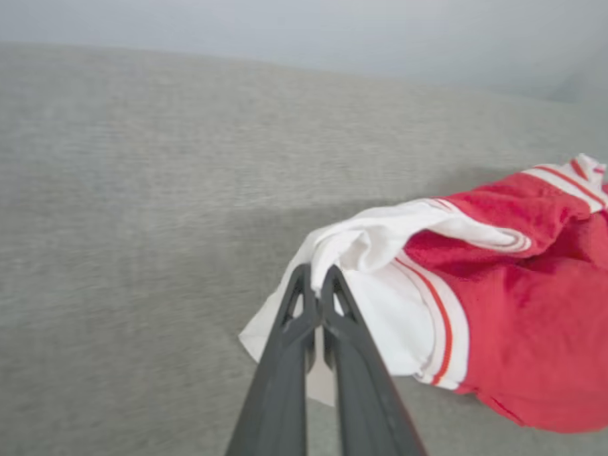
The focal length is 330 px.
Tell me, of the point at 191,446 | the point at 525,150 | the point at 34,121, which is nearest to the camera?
the point at 191,446

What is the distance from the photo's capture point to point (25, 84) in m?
0.219

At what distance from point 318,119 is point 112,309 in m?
0.190

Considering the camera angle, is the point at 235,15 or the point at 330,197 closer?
the point at 330,197

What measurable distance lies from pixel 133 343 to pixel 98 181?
0.318 ft

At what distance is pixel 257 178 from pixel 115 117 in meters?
0.102

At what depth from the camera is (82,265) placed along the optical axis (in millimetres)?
171

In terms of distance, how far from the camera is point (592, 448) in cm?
18.5

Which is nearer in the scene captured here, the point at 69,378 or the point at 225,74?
the point at 69,378

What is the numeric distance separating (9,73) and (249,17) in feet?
0.689

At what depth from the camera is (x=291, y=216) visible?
0.209 m

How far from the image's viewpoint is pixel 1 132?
0.649ft

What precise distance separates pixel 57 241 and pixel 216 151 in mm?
102

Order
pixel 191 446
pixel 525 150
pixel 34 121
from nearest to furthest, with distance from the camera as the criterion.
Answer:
pixel 191 446, pixel 34 121, pixel 525 150

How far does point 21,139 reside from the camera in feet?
0.649

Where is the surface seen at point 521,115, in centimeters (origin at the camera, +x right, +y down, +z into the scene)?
(23.1, -12.1, 33.6)

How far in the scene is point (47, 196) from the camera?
184 millimetres

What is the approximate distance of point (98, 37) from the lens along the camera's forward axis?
1.074 feet

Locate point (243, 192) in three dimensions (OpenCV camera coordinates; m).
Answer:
(-0.038, -0.023, 0.210)

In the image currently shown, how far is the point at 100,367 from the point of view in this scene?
153mm

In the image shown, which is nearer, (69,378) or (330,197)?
(69,378)

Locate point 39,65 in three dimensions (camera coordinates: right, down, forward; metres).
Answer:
(-0.186, -0.114, 0.229)
